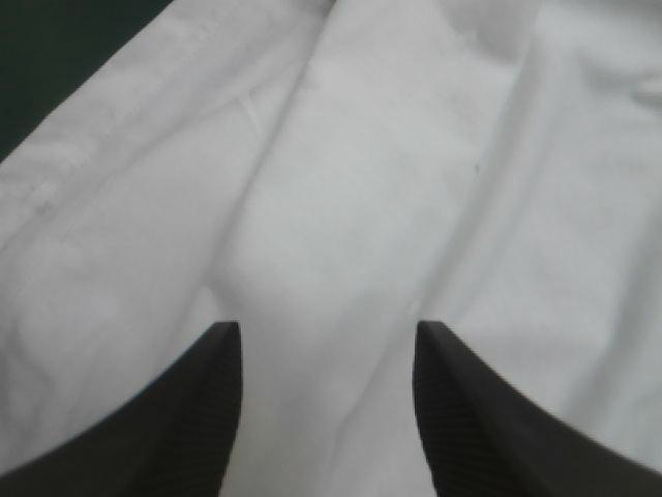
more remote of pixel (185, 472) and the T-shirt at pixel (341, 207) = T-shirt at pixel (341, 207)
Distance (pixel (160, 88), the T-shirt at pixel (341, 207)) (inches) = 3.3
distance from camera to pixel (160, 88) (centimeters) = 19.3
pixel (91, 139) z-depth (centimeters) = 19.1
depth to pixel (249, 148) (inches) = 7.3
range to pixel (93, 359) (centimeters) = 16.9
